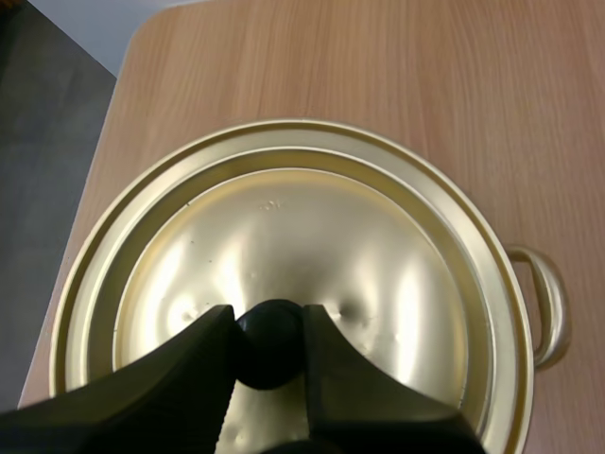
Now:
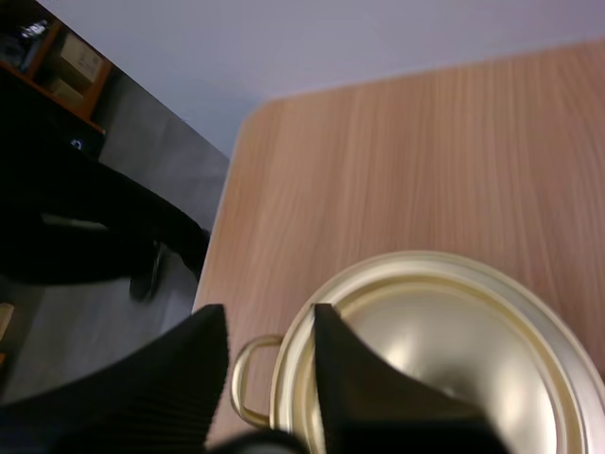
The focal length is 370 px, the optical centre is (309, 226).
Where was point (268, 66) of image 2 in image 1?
out of view
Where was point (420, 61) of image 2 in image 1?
out of view
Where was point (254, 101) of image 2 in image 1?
[149, 9]
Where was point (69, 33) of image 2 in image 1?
out of view
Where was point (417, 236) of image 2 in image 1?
hidden
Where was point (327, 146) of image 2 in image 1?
[224, 52]
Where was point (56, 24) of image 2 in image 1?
out of view
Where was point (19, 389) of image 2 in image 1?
out of view
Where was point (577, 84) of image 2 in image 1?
out of view
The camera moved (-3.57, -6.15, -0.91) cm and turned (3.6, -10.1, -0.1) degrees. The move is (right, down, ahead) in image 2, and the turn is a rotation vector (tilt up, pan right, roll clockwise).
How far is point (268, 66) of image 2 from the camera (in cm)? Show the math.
In image 1: out of view, so can't triangulate
Estimated depth ~ 39.7 cm
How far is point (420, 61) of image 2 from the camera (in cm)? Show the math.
In image 1: out of view, so can't triangulate
Estimated depth ~ 35.9 cm
